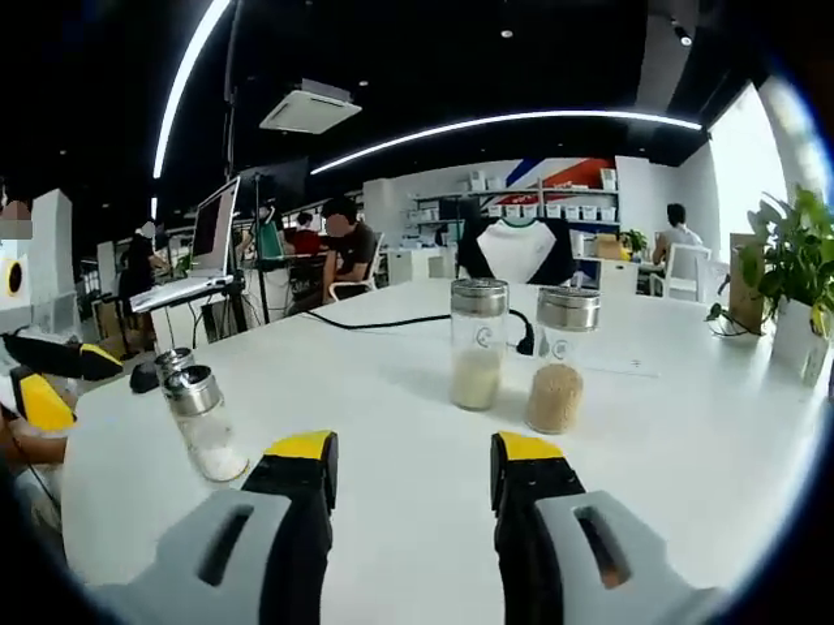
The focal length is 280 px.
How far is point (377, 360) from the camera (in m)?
0.393
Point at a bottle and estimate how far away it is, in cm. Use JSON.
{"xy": [482, 298], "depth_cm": 23.2}
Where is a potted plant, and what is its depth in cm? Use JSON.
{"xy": [632, 240], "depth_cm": 217.1}
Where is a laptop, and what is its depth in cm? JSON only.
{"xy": [213, 227], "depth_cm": 57.8}
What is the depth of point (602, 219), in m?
3.671
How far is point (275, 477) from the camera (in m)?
0.064
